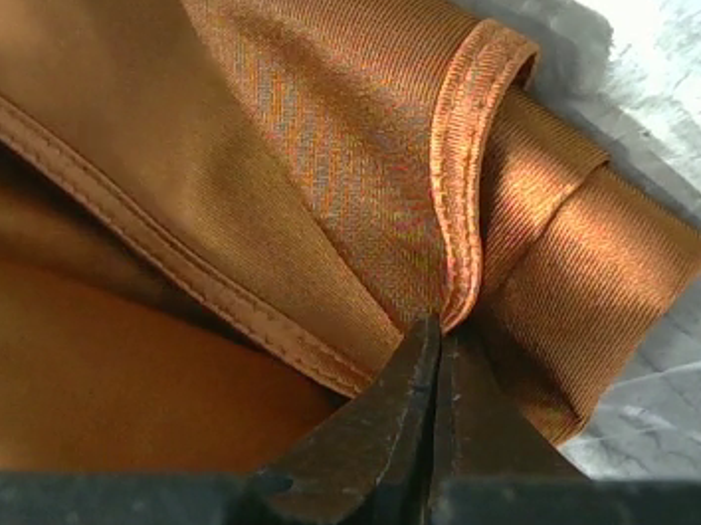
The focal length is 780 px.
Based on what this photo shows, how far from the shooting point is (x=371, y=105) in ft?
0.397

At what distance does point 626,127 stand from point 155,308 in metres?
0.099

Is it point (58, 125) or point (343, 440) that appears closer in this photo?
point (343, 440)

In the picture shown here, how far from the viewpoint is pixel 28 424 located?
4.87 inches

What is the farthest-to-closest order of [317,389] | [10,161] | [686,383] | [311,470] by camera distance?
1. [10,161]
2. [317,389]
3. [686,383]
4. [311,470]

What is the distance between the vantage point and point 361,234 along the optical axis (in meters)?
0.134

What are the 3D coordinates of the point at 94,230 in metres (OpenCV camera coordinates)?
(-0.053, -0.007, 0.173)

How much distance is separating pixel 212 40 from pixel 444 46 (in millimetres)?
43

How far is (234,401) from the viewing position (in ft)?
0.472

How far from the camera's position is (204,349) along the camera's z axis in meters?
0.150

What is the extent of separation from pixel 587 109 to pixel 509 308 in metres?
0.034

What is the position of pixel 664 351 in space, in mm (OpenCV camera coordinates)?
(53, 15, 125)

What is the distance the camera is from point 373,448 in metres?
0.087

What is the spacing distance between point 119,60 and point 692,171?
0.110 metres

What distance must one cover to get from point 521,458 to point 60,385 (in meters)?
0.080

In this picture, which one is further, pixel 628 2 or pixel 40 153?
pixel 40 153

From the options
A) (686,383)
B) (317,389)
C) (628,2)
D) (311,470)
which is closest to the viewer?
(311,470)

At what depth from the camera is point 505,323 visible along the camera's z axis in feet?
0.418

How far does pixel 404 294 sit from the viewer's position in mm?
135

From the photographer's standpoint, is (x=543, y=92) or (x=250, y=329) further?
(x=250, y=329)

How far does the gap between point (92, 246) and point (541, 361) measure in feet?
0.318

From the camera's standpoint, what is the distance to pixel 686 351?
12.3 cm

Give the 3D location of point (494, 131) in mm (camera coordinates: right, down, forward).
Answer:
(21, -19, 114)
